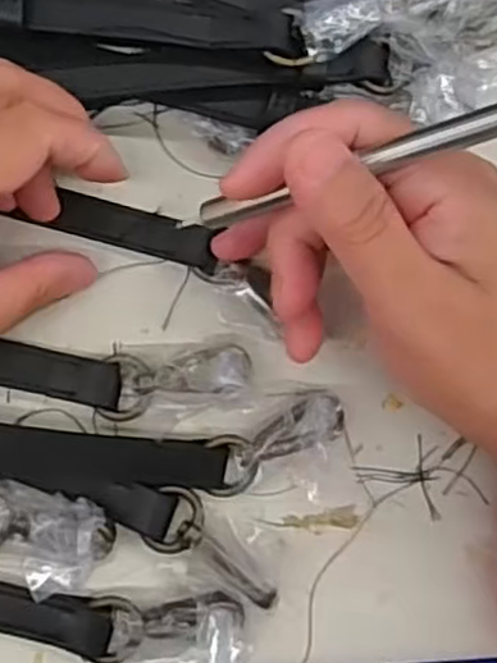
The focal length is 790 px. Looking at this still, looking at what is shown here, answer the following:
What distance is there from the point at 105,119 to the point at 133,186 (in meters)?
0.03

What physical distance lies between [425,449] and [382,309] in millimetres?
109

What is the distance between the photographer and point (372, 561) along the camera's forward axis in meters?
0.31

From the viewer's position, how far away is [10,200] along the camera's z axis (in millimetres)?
275

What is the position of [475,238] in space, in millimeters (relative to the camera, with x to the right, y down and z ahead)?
(64, -27, 222)

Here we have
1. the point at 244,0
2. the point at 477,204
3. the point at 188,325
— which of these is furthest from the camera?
the point at 188,325

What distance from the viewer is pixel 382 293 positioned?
8.76 inches

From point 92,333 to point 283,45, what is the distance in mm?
125

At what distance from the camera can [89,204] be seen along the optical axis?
11.43 inches

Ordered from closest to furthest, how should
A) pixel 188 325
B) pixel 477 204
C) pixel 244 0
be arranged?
pixel 477 204, pixel 244 0, pixel 188 325

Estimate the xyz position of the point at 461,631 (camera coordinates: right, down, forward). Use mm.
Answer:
(82, 114, 323)

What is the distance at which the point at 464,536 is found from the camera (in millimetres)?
319

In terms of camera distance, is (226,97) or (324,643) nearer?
(226,97)

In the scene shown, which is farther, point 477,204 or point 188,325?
point 188,325

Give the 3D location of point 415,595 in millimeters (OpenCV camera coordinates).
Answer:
(64, 99, 318)

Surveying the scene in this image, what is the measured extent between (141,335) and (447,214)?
0.13 metres

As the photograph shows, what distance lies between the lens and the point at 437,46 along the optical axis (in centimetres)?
29.3

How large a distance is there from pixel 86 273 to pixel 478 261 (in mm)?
133

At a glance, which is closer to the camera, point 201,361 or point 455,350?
point 455,350

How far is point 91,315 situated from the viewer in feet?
0.96

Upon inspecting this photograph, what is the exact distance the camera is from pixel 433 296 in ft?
0.73

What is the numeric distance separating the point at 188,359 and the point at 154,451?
3.5cm

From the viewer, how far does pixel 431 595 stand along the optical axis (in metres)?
0.32
